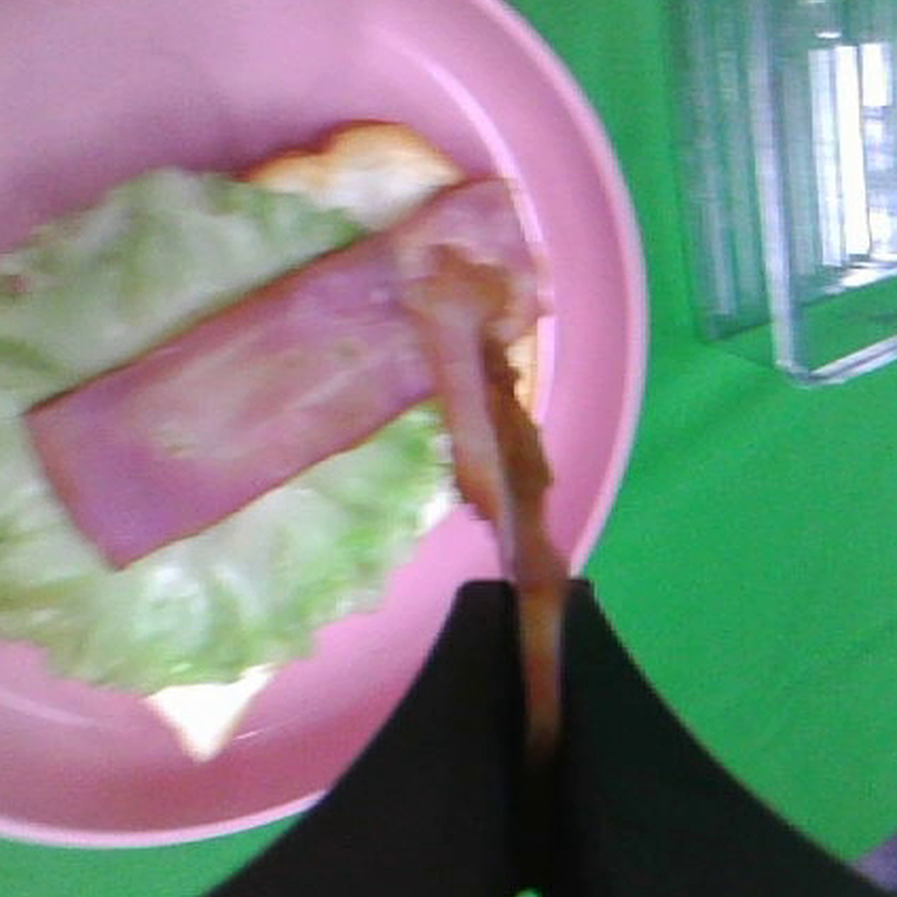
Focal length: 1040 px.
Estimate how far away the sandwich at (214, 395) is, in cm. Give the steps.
Actual size ≈ 14.4 cm
Edges: (20, 642), (420, 136)
Size in pixels = √((420 - 20)² + (642 - 136)²) = 645 px
Depth = focal length · actual size / size in pixels = 1040 · 14.4 / 645 = 23.2 cm
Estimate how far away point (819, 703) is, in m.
0.399
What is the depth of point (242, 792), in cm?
25.2
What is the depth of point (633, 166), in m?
0.311
